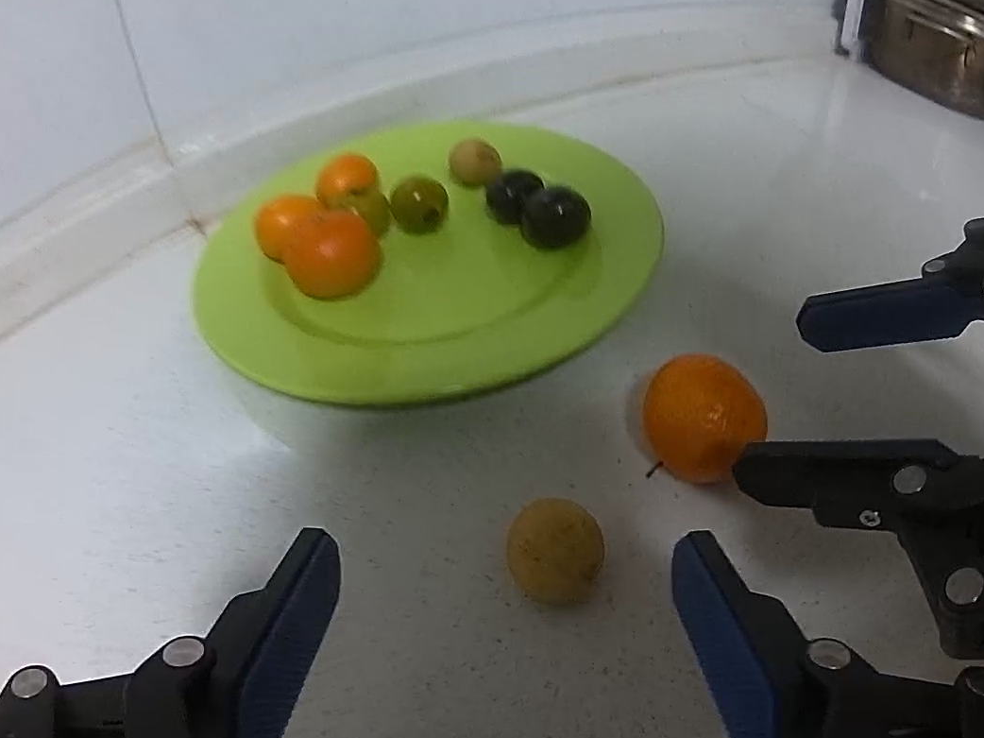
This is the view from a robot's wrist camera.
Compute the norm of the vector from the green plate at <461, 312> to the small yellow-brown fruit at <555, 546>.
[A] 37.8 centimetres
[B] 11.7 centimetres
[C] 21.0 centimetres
[B]
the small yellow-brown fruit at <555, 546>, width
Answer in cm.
2.6 centimetres
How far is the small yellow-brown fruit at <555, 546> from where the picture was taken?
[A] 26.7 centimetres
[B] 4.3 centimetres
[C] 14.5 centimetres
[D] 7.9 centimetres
[C]
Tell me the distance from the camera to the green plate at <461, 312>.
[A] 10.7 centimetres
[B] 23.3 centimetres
[B]
